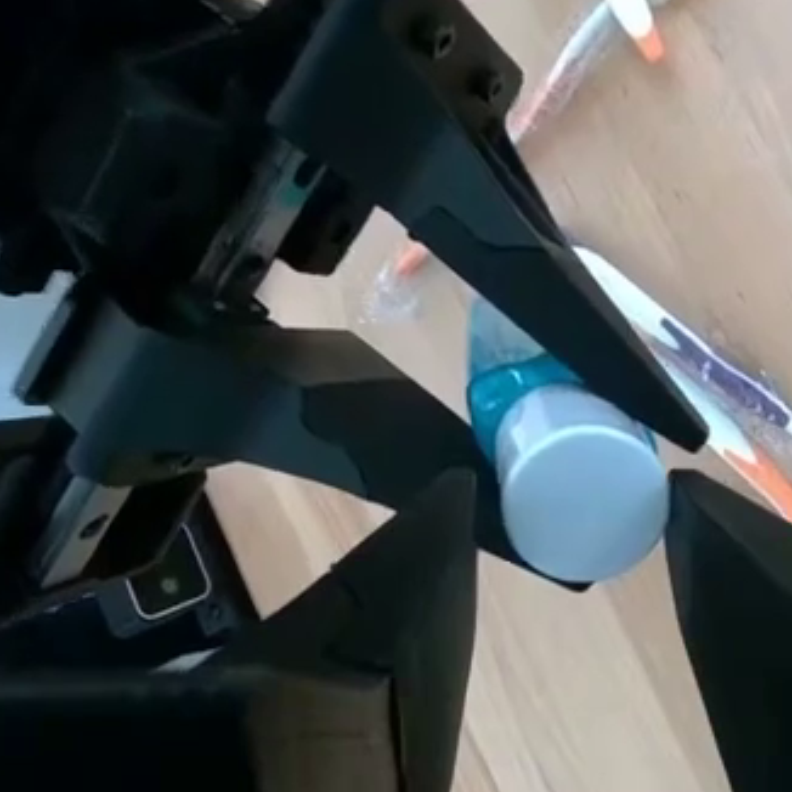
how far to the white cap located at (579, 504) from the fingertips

About 0.2 cm.

